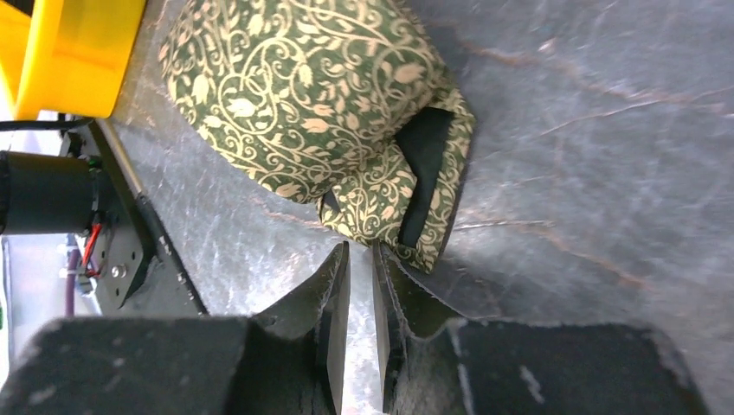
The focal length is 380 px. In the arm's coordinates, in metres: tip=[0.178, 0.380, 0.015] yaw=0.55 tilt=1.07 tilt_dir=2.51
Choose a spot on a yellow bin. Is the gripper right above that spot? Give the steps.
Yellow bin: at (67, 45)
Going straight down, the gripper lands at: (361, 250)
Gap right in the image ≈ -0.235 m
Gap up in the image ≈ 0.141 m
Image right, in the arm's axes = (cos(yaw), sin(yaw)) = (cos(0.55), sin(0.55)) = (0.853, 0.523)
Image up, in the arm's axes = (-sin(yaw), cos(yaw)) = (-0.523, 0.853)
Move = gap right × image right + gap up × image up = -0.235 × (0.853, 0.523) + 0.141 × (-0.523, 0.853) = (-0.274, -0.003) m
Goal = tip + move = (0.178, 0.380) + (-0.274, -0.003) = (-0.096, 0.377) m
Distance to move = √((-0.274)² + (-0.003)²) = 0.274 m
Lined up (within 0.02 m)? 0.274 ≥ 0.02, so no
